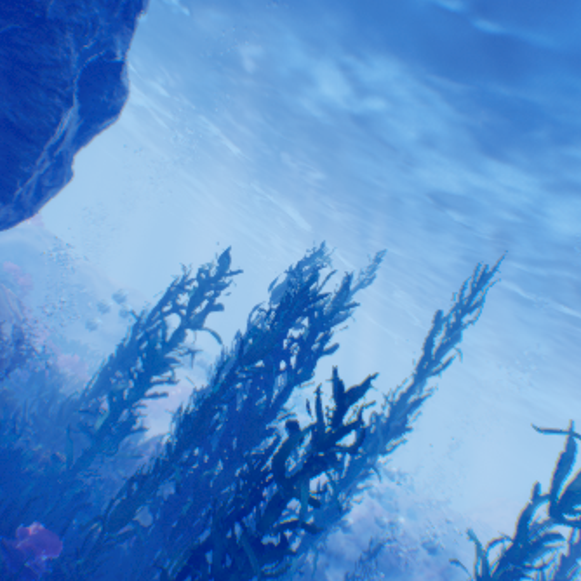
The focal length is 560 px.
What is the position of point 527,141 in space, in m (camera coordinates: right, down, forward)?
(5.59, -3.56, 13.18)

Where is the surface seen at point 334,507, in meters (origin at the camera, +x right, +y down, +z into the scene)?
(0.73, 3.62, 9.64)

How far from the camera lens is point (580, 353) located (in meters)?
24.2

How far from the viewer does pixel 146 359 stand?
10186 mm

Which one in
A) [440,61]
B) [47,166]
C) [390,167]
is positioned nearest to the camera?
[47,166]

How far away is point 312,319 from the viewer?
29.4 ft

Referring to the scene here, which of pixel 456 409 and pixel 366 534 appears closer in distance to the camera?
pixel 366 534

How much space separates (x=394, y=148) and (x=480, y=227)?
162 inches

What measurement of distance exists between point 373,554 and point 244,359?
17.2 feet

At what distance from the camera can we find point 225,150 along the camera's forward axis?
3154cm

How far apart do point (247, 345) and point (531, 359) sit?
25423 millimetres

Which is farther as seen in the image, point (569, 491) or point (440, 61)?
point (440, 61)

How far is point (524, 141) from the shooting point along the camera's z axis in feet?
43.5

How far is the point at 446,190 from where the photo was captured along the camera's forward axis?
18.2 metres

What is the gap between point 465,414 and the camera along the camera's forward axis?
235 ft

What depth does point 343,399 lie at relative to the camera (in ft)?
21.2

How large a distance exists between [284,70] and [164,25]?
6.27 m

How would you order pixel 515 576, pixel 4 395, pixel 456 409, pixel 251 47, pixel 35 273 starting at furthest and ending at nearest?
pixel 456 409 > pixel 35 273 > pixel 251 47 > pixel 4 395 > pixel 515 576

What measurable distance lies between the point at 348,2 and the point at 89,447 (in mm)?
11063

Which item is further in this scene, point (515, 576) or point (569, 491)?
point (515, 576)

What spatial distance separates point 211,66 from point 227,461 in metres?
17.4

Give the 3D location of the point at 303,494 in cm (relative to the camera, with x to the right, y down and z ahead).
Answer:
(13, 222, 626)

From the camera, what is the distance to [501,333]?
94.6 ft
